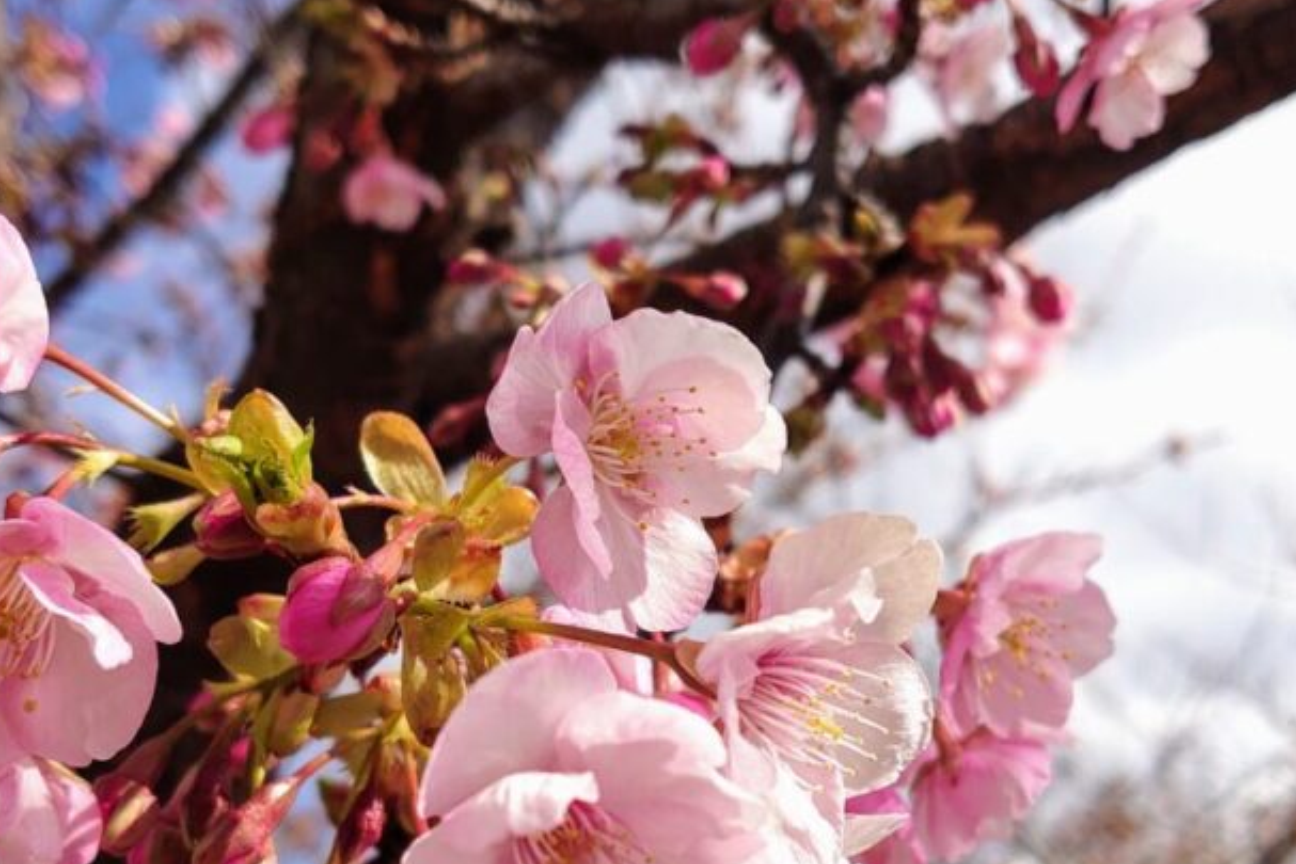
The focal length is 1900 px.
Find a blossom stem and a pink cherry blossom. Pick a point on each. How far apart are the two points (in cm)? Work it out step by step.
Blossom stem: at (620, 647), depth ≈ 17.6 cm
Pink cherry blossom: at (583, 858), depth ≈ 17.3 cm
Difference across the image ≈ 2.0 cm
Depth difference = 17.6 − 17.3 = 0.3 cm
Distance = √(difference across the image² + depth difference²) = √(2.0² + 0.3²) = 2.0 cm
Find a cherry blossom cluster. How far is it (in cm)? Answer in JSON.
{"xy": [361, 769], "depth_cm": 18.6}
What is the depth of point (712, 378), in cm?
18.0
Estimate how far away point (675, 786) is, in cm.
16.5
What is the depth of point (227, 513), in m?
0.172
